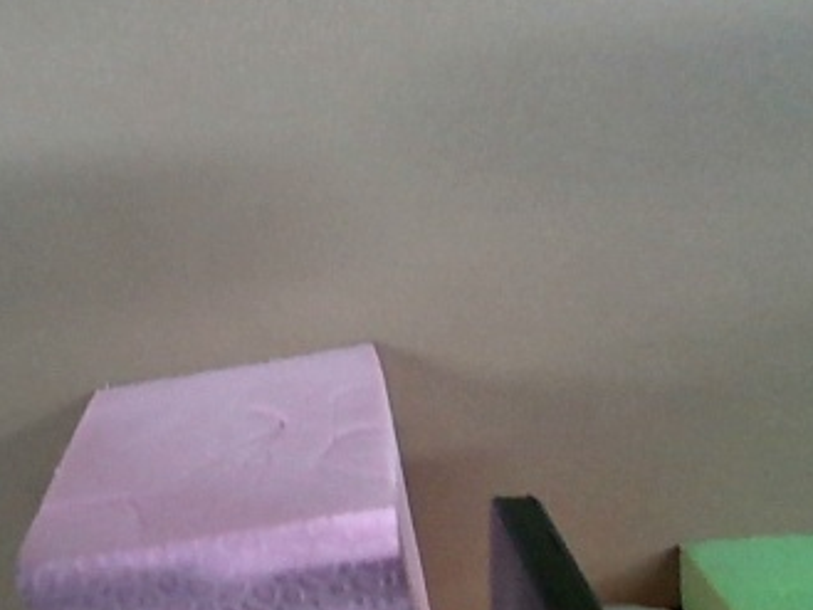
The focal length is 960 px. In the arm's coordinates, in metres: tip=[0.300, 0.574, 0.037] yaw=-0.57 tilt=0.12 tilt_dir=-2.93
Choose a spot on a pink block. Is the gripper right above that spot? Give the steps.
Pink block: pixel (233, 574)
Going straight down, the gripper lands at: (212, 514)
Error right in the image ~ 0.008 m
Error up in the image ~ 0.008 m (measured in the arm's xy plane; from this camera angle, the point appears below the landing spot)
Image right, in the arm's axes = (cos(yaw), sin(yaw)) = (cos(-0.57), sin(-0.57)) = (0.842, -0.540)
Image up, in the arm's axes = (-sin(yaw), cos(yaw)) = (0.540, 0.842)
Move = error right * image right + error up * image up = 0.008 * (0.842, -0.540) + 0.008 * (0.540, 0.842) = (0.011, 0.002) m
Goal = tip + move = (0.300, 0.574) + (0.011, 0.002) = (0.311, 0.576) m
Length of the move = sqrt(0.011**2 + 0.002**2) = 0.011 m
Lined up (within 0.02 m)? 0.011 < 0.02, so yes
